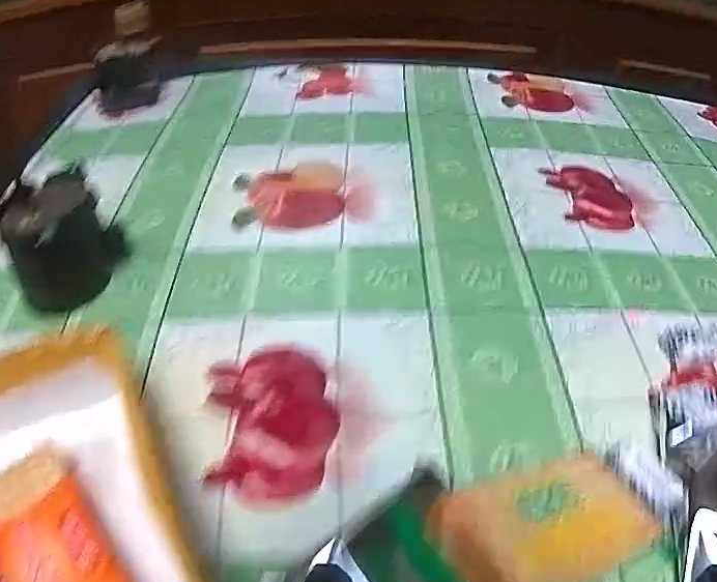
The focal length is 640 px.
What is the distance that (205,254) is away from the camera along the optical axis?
1.216 ft

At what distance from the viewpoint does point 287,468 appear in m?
0.26

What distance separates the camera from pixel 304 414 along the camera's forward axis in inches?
10.93

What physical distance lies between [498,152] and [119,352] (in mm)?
327

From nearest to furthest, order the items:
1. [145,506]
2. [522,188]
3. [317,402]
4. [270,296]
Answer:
[145,506] < [317,402] < [270,296] < [522,188]

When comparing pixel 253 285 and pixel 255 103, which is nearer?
pixel 253 285

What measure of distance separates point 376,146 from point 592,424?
0.914 ft

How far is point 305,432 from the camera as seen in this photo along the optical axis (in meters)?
0.27

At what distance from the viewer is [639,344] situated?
12.24 inches

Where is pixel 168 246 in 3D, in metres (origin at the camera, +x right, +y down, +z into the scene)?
(-0.116, -0.029, 0.376)

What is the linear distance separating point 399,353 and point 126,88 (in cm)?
39.1

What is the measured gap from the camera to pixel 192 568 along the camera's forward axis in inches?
6.96

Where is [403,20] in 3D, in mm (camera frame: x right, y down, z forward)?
(60, -528, 1165)

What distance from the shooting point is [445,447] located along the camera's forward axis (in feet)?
0.86

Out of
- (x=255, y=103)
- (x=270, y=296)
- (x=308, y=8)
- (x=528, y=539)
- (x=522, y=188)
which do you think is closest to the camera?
(x=528, y=539)

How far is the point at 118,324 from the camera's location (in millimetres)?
326

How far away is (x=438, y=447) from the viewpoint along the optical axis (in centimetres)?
26.3

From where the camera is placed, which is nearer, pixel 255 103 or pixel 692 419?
pixel 692 419

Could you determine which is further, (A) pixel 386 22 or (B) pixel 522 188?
(A) pixel 386 22

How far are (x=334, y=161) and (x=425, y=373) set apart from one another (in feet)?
0.69

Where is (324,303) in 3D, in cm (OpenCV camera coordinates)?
(-1.8, 0.6, 33.4)

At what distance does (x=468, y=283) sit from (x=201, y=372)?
0.15 m

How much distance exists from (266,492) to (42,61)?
4.059 ft
